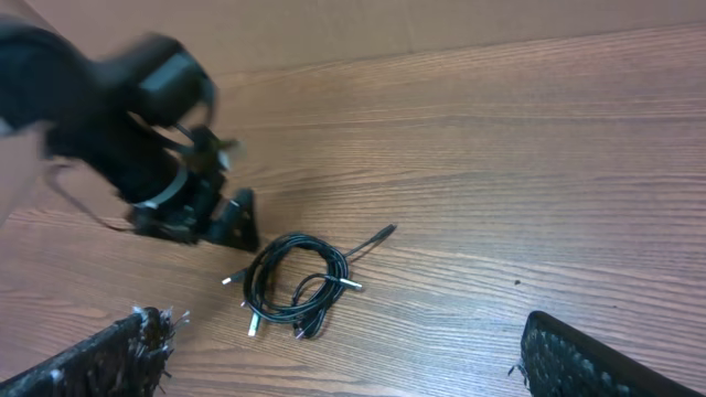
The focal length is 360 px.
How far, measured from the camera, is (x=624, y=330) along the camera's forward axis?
35.1cm

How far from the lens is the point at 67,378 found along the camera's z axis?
6.1 cm

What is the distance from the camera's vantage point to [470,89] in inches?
22.30

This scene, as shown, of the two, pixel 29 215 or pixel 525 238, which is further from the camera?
pixel 29 215

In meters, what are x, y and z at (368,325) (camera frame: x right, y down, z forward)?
(0.023, 0.156, 0.433)

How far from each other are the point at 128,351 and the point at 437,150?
49.7 centimetres

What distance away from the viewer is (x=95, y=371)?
6.7 centimetres

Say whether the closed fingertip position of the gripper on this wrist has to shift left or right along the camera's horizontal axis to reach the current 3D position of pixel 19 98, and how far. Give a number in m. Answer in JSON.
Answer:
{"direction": "left", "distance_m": 0.211}

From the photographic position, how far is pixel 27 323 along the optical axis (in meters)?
0.621

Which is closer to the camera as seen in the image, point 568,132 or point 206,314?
point 568,132

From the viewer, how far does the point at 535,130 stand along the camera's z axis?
493mm

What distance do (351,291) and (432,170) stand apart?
206mm

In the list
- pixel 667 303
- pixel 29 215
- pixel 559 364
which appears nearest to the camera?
pixel 559 364

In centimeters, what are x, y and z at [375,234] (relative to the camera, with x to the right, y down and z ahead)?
(3.5, 5.1, 49.0)

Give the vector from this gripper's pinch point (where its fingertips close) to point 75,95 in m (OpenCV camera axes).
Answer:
(-0.191, -0.106, 0.152)

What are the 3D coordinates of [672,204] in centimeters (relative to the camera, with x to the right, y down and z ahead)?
(35.8, 0.9, 39.3)

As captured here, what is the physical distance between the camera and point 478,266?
0.427 m

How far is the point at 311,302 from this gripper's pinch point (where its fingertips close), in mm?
377

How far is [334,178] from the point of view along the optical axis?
0.564m

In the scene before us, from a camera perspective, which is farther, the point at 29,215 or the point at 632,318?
the point at 29,215

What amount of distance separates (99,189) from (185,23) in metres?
0.391

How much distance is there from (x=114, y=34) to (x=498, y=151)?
857 mm

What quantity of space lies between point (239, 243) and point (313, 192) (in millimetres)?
200

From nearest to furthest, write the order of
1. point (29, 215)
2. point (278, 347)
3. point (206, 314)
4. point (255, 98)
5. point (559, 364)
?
point (559, 364) < point (278, 347) < point (206, 314) < point (255, 98) < point (29, 215)

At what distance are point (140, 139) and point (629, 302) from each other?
493 mm

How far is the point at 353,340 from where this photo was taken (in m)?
0.430

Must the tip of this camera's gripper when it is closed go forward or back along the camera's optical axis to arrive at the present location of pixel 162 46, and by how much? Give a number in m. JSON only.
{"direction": "forward", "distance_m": 0.206}
